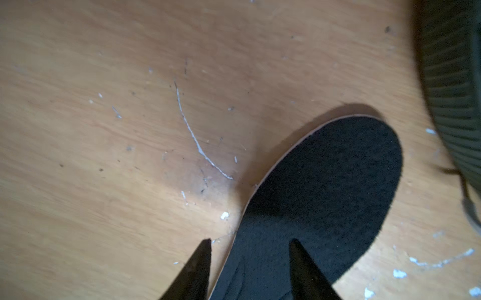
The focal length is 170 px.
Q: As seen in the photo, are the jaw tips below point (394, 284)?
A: No.
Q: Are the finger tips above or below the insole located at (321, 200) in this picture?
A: The finger tips appear below the insole located at (321, 200) in the picture.
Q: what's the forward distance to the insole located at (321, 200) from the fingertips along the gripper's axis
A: The insole: 18 mm.
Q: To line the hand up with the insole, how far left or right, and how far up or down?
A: Move the gripper 48 mm to the right and 15 mm up.
